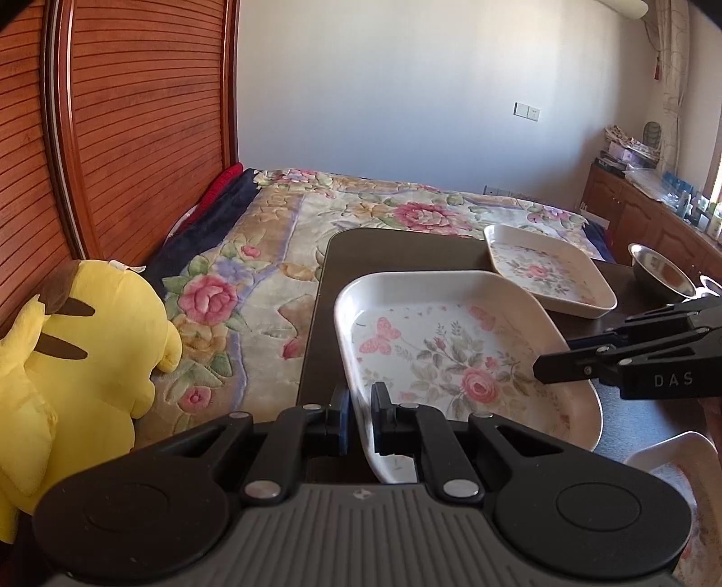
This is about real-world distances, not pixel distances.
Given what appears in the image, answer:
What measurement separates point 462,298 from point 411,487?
0.597ft

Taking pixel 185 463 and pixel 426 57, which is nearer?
pixel 185 463

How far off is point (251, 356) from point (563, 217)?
1.388 m

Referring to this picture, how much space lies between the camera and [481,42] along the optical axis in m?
1.407

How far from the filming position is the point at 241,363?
20.92 inches

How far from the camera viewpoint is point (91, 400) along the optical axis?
0.318 m

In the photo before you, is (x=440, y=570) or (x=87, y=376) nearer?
(x=440, y=570)

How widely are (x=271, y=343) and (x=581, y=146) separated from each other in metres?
2.338

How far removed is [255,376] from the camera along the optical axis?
0.520 metres

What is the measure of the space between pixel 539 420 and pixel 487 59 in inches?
84.39

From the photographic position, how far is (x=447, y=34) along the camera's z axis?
140.2cm

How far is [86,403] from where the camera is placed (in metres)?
0.309

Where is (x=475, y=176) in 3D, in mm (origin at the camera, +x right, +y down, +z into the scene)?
(722, -890, 1964)

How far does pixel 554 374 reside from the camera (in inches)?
6.81

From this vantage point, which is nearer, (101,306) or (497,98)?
(101,306)

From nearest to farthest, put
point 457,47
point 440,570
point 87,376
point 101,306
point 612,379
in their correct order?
1. point 440,570
2. point 612,379
3. point 87,376
4. point 101,306
5. point 457,47

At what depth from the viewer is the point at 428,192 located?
1.269m

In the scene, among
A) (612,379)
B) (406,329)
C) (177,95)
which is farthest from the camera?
(177,95)

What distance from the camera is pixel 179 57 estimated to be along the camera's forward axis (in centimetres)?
56.1

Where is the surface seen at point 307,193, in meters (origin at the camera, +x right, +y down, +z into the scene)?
(-0.195, -0.418, 1.106)

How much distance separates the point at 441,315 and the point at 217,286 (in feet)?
1.722

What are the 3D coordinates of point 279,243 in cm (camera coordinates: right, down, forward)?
(-21.3, -17.8, 81.8)

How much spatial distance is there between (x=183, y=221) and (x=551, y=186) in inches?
87.04
